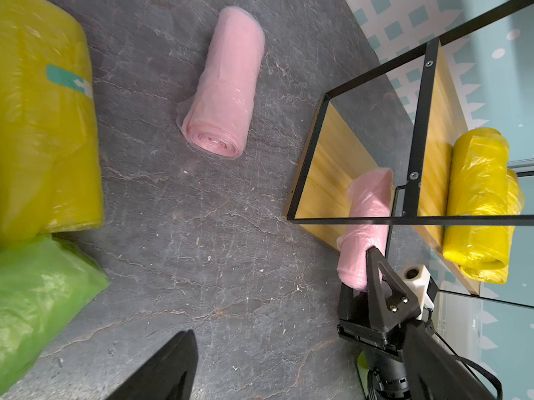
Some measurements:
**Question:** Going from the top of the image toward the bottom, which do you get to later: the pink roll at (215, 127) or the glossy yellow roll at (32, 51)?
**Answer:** the pink roll

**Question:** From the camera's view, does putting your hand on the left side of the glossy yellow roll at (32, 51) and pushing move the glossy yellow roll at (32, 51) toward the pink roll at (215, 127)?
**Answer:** yes

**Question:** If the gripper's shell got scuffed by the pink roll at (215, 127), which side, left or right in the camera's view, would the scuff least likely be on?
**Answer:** right

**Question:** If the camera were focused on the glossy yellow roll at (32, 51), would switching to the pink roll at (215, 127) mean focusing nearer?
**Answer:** no

